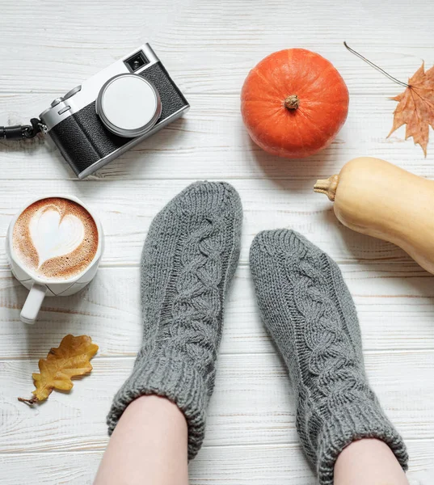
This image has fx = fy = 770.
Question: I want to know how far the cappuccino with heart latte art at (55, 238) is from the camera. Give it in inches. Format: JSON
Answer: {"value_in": 27.4}

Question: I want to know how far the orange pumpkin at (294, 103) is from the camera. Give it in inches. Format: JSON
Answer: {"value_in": 28.6}

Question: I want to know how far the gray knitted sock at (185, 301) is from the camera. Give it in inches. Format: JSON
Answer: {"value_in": 29.4}

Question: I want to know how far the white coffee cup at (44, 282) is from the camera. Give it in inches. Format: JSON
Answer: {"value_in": 26.9}

